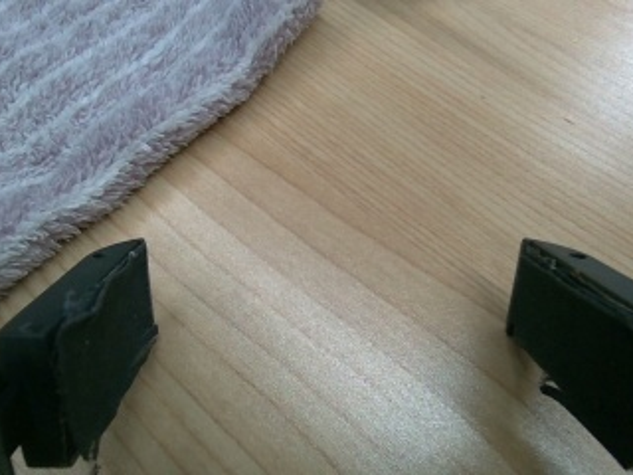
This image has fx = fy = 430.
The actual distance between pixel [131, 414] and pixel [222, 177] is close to 6.4 cm.
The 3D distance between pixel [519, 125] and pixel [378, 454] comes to 10.2 cm.
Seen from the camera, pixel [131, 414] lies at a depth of 9.0 cm.
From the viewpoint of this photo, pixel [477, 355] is 10.0 cm away.
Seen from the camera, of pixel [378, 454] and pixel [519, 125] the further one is pixel [519, 125].
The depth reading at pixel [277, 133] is 12.8 cm.
